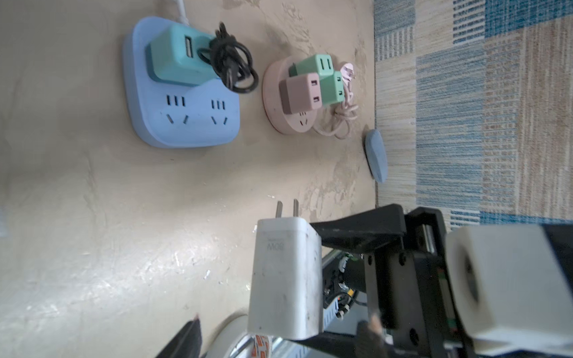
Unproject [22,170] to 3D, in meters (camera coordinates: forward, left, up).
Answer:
(0.140, 0.171, 0.005)

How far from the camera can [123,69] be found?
175mm

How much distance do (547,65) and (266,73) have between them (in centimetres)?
62.2

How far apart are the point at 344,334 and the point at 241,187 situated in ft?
0.606

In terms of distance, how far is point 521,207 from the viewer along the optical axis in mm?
541

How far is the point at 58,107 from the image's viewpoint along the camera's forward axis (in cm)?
15.1

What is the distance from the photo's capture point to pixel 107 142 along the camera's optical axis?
0.173 meters

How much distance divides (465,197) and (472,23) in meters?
0.404

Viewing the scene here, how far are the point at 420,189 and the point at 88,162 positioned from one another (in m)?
0.740

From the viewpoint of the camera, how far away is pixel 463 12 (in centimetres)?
56.2

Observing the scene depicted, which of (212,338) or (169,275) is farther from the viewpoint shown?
(212,338)

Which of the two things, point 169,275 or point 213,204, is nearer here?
point 169,275

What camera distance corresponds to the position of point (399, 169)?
698mm

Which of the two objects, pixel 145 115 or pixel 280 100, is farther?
pixel 280 100

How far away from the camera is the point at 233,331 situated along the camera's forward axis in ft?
0.897

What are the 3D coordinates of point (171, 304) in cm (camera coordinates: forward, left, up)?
(22.6, 11.7, -11.9)

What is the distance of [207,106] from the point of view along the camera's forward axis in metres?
0.211

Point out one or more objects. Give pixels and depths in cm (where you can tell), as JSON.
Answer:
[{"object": "light blue square power strip", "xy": [179, 118], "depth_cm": 19.4}, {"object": "round pink power strip", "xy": [276, 118], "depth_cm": 31.5}, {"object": "teal plug adapter", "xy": [175, 56], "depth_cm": 15.4}, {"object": "pink plug adapter", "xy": [298, 92], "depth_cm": 30.9}, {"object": "scuffed white boxy plug adapter", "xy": [283, 275]}]
